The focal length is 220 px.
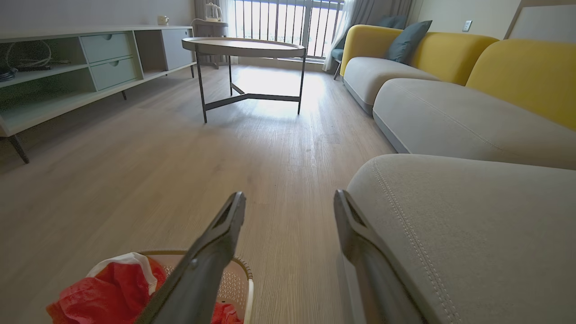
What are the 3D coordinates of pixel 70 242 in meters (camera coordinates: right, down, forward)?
(-0.647, 0.242, 0.644)

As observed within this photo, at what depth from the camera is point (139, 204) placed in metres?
0.798

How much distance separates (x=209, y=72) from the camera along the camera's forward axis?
2.766 meters

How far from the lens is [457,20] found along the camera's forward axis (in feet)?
6.553

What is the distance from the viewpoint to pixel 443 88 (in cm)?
114.2

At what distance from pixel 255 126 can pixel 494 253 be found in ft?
4.299

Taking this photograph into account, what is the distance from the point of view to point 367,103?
1.717 meters

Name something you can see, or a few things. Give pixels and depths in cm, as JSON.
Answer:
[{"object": "round table", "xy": [243, 45], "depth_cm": 131.4}, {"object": "low cabinet", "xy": [90, 63], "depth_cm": 119.1}]

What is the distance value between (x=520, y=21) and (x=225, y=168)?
210.7 centimetres

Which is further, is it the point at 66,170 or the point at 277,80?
the point at 277,80

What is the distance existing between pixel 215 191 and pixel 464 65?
1.784m

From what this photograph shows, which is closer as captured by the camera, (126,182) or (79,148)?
(126,182)

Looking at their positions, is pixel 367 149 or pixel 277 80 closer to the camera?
pixel 367 149

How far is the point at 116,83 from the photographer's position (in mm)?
1402

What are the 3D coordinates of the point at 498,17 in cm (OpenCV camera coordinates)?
(156.0, -106.8, 154.9)

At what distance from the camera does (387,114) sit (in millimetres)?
1315

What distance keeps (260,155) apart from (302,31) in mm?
3023

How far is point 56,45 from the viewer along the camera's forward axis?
1.101 m
